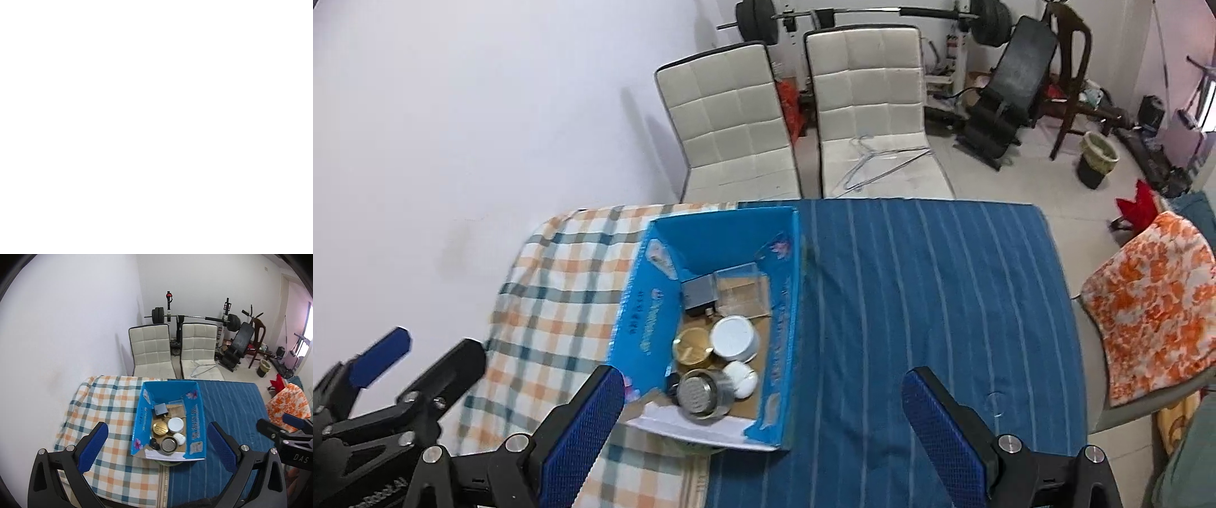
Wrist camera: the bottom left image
What is the distance between the camera and the gold round tin at 160,428? Give it in centimeters. A rough figure will do.
48 centimeters.
What is the distance between the camera and the white round tin at 176,424? Give it in centimeters. A rough figure will do.
48 centimeters.
What is the distance between the camera and the metal strainer cup at 169,445? Give it in centimeters. A rough figure will do.
40 centimeters.
What is the distance between the camera and the dark blue-grey small box at 161,409? Give it in centimeters. A rough figure will do.
54 centimeters.
